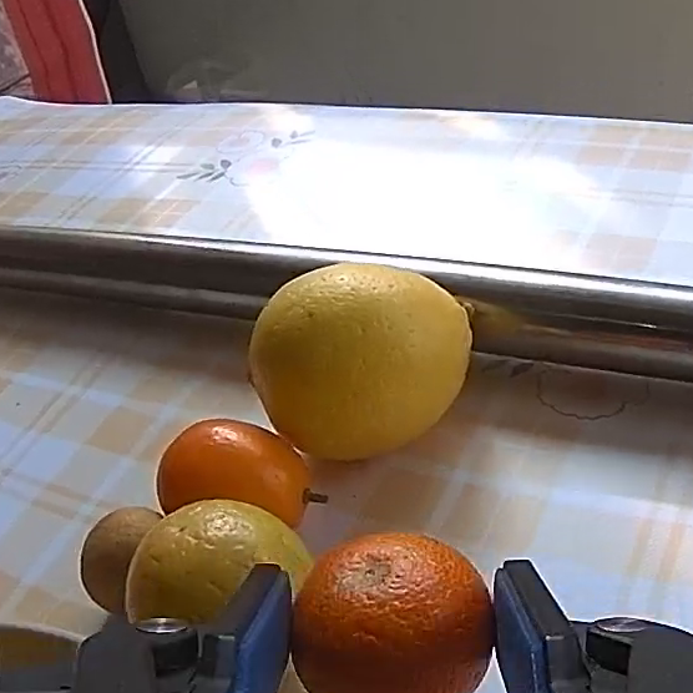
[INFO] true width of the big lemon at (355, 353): 61 millimeters
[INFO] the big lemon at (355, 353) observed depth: 243 millimeters
